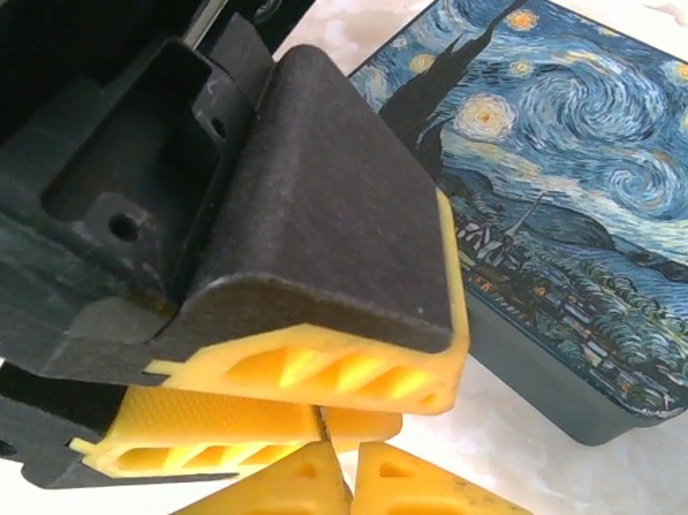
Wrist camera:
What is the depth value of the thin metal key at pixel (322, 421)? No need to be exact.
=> 4 inches
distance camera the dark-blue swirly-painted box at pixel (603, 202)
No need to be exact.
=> 7 inches
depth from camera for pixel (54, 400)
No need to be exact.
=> 3 inches
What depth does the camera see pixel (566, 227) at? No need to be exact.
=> 7 inches
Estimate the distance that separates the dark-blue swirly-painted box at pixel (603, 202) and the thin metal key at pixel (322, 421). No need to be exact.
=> 5 inches
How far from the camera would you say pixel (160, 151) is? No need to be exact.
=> 3 inches
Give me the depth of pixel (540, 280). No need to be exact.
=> 7 inches
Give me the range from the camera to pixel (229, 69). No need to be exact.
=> 3 inches
